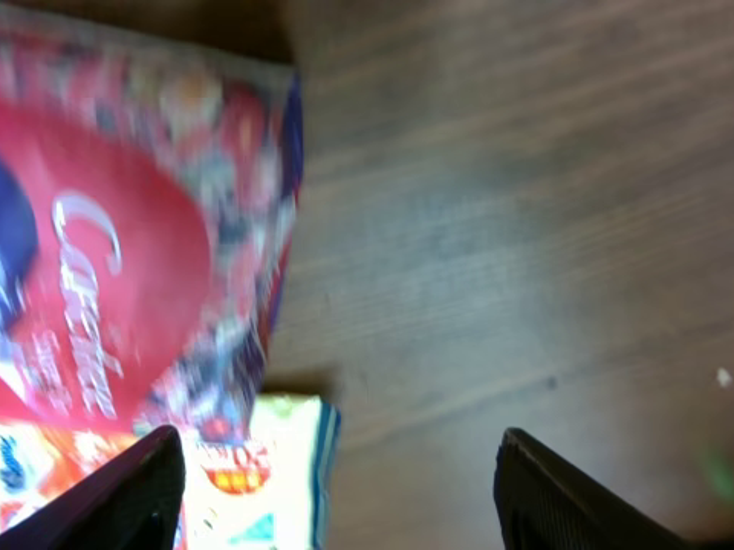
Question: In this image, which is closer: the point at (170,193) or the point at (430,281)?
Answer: The point at (170,193)

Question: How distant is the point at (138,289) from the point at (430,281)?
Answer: 11.3 cm

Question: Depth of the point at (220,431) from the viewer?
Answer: 16.4 cm

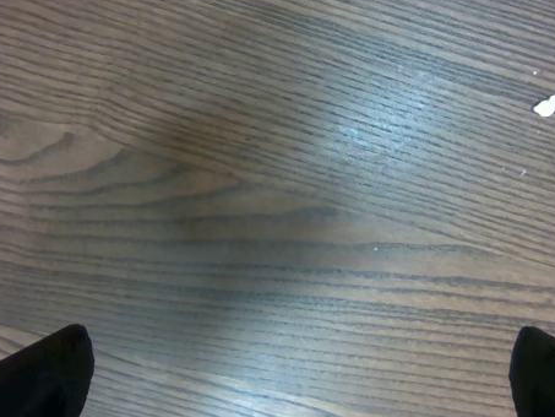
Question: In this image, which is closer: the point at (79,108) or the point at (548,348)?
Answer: The point at (548,348)

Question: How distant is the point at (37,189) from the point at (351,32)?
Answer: 18.7 cm

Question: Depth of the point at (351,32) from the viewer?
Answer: 19.9 cm

